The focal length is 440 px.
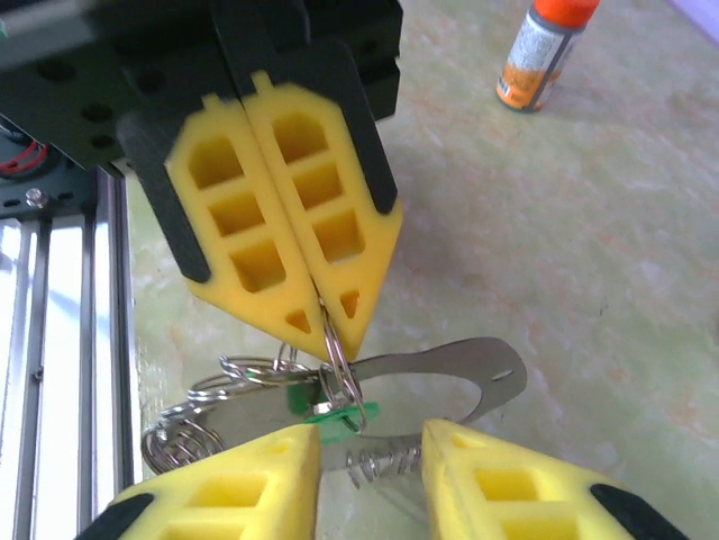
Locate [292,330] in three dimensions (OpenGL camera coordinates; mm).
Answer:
(-16, -13, -100)

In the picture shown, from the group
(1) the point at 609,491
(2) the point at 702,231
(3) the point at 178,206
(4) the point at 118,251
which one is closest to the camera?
(1) the point at 609,491

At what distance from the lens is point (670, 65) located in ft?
1.715

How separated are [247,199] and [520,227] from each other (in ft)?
1.031

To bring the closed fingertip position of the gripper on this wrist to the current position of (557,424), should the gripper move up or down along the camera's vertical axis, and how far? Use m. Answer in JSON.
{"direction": "down", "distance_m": 0.064}

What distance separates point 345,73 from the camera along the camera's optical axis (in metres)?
0.097

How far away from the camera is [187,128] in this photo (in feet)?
0.301

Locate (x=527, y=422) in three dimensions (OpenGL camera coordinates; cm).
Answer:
(10.7, -9.9, -28.4)

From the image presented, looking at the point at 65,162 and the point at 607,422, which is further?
the point at 65,162

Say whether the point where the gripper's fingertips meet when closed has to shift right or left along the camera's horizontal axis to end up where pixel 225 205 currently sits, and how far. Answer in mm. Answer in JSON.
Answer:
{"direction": "left", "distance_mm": 31}

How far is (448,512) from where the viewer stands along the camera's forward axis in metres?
0.067

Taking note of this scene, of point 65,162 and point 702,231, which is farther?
point 702,231

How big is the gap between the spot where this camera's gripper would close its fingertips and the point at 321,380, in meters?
0.031

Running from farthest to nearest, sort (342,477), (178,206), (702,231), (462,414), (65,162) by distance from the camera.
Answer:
(702,231) → (65,162) → (462,414) → (342,477) → (178,206)

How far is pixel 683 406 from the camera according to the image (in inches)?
11.85

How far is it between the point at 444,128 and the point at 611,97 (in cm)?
21.1

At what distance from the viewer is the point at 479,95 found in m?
0.451

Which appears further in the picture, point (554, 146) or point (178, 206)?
point (554, 146)

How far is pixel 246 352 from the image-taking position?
286 millimetres

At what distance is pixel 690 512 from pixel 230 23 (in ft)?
1.150

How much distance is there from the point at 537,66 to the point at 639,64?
0.214 meters

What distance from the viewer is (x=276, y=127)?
9.5 cm

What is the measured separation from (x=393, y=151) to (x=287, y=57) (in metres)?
0.312

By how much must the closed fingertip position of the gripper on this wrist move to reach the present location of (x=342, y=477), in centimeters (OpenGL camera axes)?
(-1.4, -8.5, -16.3)

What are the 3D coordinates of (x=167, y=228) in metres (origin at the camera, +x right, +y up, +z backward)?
(-0.042, 0.009, -0.094)

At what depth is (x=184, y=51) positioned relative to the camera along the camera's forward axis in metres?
0.095

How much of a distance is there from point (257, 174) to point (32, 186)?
0.326 meters
